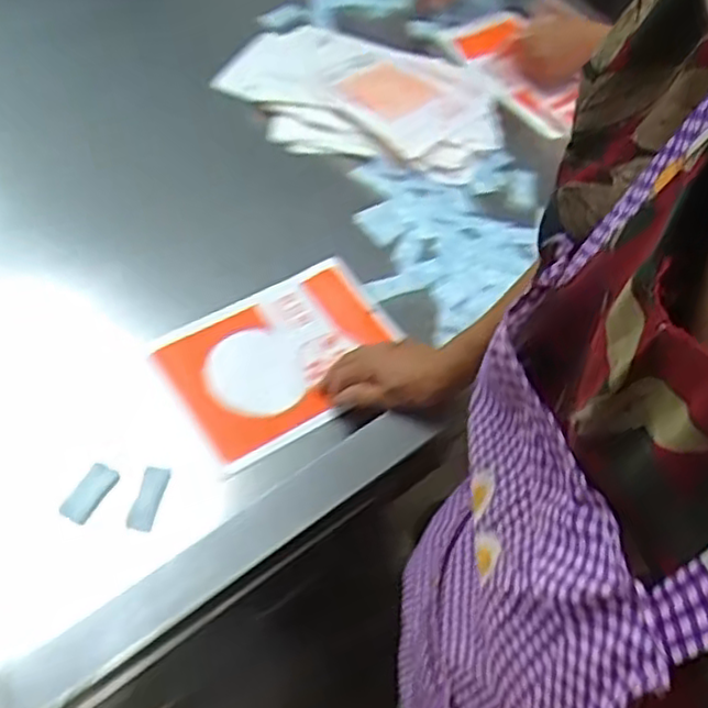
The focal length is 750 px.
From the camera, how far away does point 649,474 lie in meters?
0.24

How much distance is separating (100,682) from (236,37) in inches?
60.76

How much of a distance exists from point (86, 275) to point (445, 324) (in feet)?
3.57

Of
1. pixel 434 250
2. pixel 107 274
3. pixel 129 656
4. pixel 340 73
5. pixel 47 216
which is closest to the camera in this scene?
pixel 129 656

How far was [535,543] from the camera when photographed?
307 mm

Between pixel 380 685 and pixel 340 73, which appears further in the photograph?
pixel 380 685

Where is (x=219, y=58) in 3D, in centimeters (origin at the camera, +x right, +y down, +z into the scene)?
(-30.6, -67.0, 170.0)

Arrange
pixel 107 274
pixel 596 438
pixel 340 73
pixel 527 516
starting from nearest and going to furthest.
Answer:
1. pixel 596 438
2. pixel 527 516
3. pixel 340 73
4. pixel 107 274

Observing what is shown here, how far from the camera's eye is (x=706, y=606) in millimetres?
215

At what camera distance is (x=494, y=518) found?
0.35 m

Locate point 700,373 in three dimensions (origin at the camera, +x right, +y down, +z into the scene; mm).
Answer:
(95, 5, 206)

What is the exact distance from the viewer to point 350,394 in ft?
2.28

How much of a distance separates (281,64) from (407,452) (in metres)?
0.62

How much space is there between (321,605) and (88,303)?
3.033 ft

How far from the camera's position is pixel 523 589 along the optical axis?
297 millimetres

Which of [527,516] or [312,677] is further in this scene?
[312,677]

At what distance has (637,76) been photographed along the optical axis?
12.26 inches

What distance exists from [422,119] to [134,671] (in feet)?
2.42

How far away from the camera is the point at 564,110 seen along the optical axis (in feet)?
3.56

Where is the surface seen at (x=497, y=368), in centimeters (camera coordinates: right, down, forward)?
(6.5, 0.7, 34.2)

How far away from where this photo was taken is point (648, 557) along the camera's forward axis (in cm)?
24.8

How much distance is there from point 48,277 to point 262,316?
966 millimetres

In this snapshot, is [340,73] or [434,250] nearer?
[434,250]
